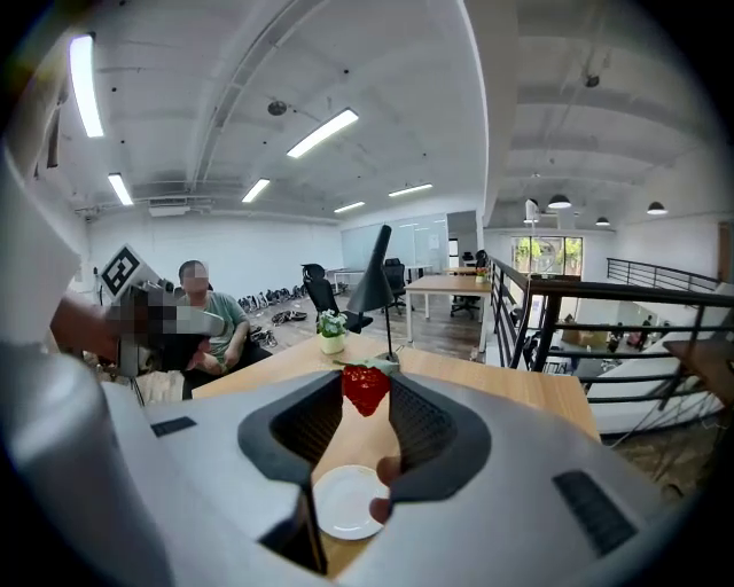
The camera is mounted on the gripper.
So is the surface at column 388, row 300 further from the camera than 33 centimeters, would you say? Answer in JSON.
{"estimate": true}

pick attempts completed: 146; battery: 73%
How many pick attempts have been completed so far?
146 pick attempts

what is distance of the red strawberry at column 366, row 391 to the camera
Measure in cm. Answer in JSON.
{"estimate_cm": 11}

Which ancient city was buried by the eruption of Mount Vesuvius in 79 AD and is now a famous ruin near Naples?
It was Pompeii, the Roman city buried under volcanic ash.

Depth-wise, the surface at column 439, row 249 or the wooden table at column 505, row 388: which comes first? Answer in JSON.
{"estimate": "wooden table at column 505, row 388"}

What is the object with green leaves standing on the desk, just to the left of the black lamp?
A small potted plant

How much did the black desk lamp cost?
I can't tell the lamp's price from a photo.

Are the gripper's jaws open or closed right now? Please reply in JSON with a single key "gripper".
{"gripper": "open"}

